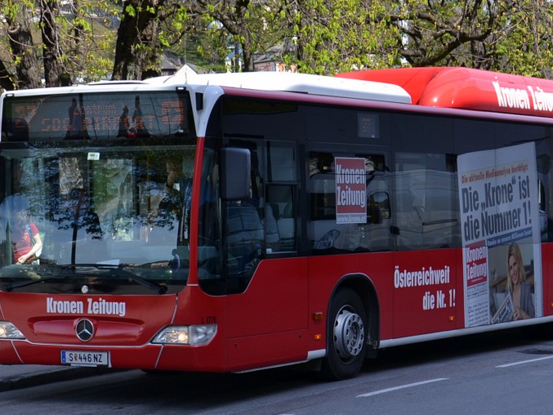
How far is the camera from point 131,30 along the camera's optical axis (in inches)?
668

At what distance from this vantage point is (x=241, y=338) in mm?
10793

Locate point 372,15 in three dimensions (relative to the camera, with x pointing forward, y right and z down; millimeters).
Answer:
(18205, 1422, -2866)

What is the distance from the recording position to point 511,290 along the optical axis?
15.3m

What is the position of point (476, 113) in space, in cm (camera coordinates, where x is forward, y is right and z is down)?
(1468, 241, -112)

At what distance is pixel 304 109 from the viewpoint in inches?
465

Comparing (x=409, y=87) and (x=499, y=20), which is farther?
(x=499, y=20)

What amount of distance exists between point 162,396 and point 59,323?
4.39 feet

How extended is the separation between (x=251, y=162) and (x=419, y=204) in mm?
3070

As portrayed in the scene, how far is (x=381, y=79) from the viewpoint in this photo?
49.8 ft

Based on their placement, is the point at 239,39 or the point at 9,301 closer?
the point at 9,301

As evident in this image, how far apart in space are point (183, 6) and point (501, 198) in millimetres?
5980

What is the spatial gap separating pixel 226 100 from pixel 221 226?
112 cm

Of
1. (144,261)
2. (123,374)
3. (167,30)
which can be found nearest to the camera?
(144,261)

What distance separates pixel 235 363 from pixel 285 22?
8.33 m

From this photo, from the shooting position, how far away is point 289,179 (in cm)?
1150

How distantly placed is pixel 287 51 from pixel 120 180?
936cm

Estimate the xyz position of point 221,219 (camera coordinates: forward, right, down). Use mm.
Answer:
(10615, -469, 101)

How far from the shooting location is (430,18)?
24015 mm

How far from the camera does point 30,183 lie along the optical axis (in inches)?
442

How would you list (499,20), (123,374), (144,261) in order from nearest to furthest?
(144,261)
(123,374)
(499,20)

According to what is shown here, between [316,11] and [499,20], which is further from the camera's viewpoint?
[499,20]

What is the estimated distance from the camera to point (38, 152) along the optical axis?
11.2 metres
